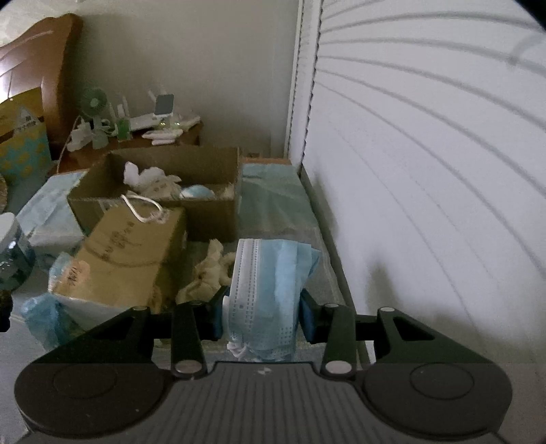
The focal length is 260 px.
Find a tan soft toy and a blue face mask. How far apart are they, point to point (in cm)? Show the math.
Tan soft toy: at (211, 275), depth ~ 22.3 cm
Blue face mask: at (272, 272), depth ~ 13.1 cm
Offset across the image ~ 5.4 cm
Depth offset = 22.3 - 13.1 = 9.2 cm
Straight-line distance = sqrt(offset across the image**2 + depth offset**2) = sqrt(5.4**2 + 9.2**2) = 10.7 cm
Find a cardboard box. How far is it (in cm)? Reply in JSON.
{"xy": [128, 264], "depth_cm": 18.8}
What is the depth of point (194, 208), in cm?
26.3
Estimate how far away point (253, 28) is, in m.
0.679
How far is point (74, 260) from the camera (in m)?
0.185
